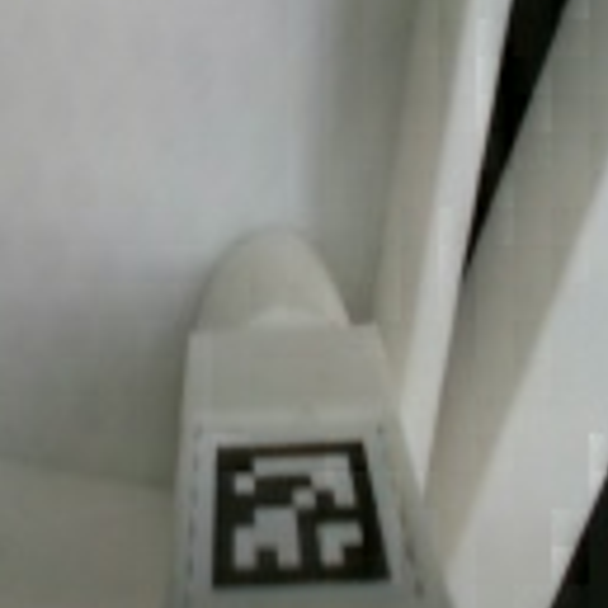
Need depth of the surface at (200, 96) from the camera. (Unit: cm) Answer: 14.1cm or so.
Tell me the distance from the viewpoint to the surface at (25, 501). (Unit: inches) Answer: Close to 5.7in.
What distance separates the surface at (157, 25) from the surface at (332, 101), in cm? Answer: Around 3.4cm, point to point.
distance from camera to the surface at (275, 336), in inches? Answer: Approximately 4.1in.
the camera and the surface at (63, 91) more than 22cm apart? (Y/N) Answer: N
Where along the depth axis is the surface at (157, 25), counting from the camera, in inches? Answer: 5.4in or so.
